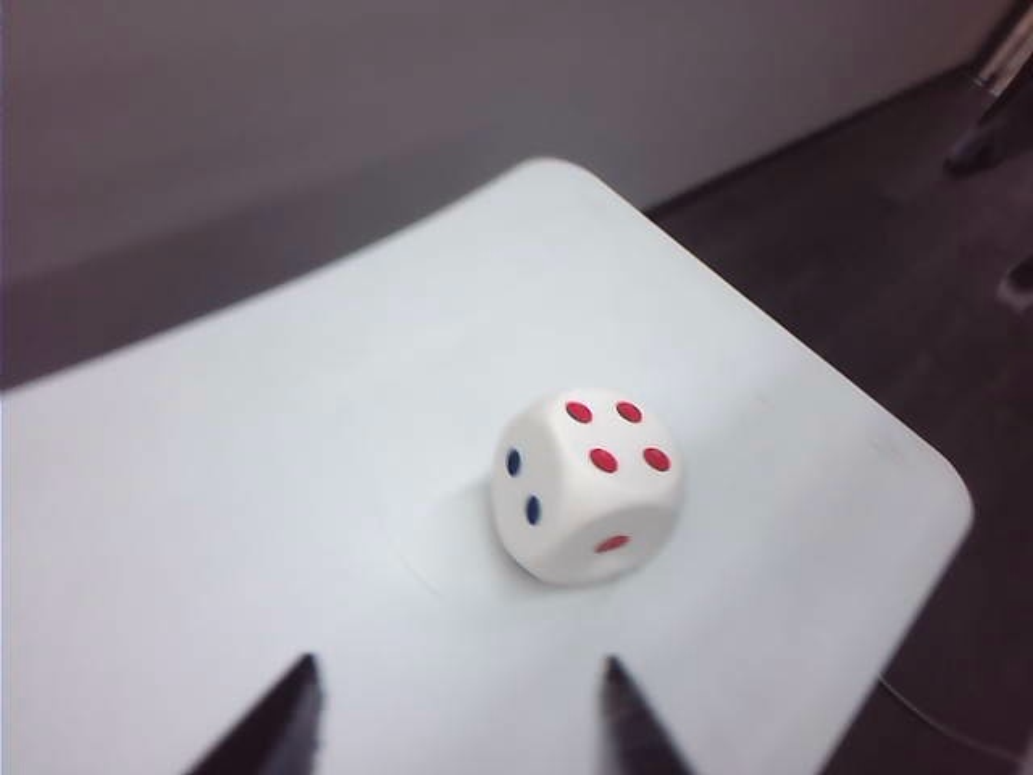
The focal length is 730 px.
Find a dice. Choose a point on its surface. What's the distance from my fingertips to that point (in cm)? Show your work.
Where the fingertips would meet: at (458, 683), depth ≈ 9.5 cm
Dice: at (586, 469), depth ≈ 35.0 cm
Forward = object depth - fingertip depth = 35.0 - 9.5 = 25.5 cm
Right of the fingertips ≈ 3.6 cm
Down from the fingertips ≈ 0.0 cm
Straight-line distance = √(forward² + right² + down²) = √(25.5² + 3.6² + 0.0²) = 25.8 cm
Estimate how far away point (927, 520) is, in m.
0.511
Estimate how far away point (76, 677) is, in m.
0.325
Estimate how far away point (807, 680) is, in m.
0.414
